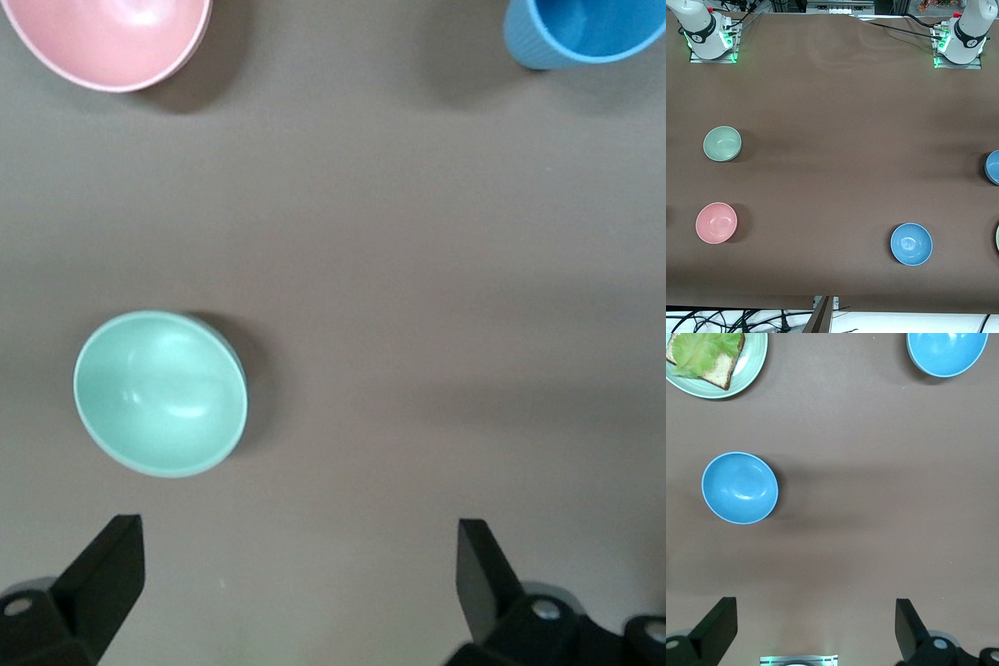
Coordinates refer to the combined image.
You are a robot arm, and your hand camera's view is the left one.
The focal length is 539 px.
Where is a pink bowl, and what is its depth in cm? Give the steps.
Pixel: (109, 40)
Opposite edges: (27, 46), (197, 46)
Span in pixels = 197 - 27 = 170 px
True span ≈ 11.0 cm
Distance from the camera = focal length · true span / span in pixels = 539 · 11.0 / 170 = 34.9 cm
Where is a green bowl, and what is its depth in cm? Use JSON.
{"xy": [160, 394], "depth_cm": 46.0}
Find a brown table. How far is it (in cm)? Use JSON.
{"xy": [476, 278], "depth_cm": 42.4}
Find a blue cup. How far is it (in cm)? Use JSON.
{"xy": [590, 32], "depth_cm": 35.4}
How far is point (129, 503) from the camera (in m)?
0.505
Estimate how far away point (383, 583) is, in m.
0.517
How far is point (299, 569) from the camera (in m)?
0.518
